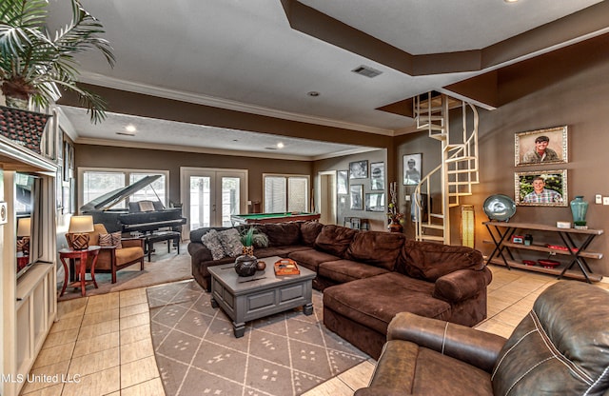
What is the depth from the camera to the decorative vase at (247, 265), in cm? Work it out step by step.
Edges: (234, 265), (257, 265)
True span parallel to the image plane ≈ 24.6 cm
Span in the image = 257 - 234 = 23 px
Focal length ≈ 270 px
Distance = focal length · true span / span in the image = 270 · 24.6 / 23 = 288.8 cm
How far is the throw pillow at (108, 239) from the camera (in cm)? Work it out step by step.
Edges: (98, 240), (121, 240)
True span parallel to the image plane ≈ 35.3 cm
Span in the image = 121 - 98 = 23 px
Distance = focal length · true span / span in the image = 270 · 35.3 / 23 = 414.4 cm
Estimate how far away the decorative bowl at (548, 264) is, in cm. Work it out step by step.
Edges: (537, 261), (560, 265)
True span parallel to the image plane ≈ 37.7 cm
Span in the image = √((560 - 537)² + (265 - 261)²) = 23 px
Distance = focal length · true span / span in the image = 270 · 37.7 / 23 = 442.6 cm
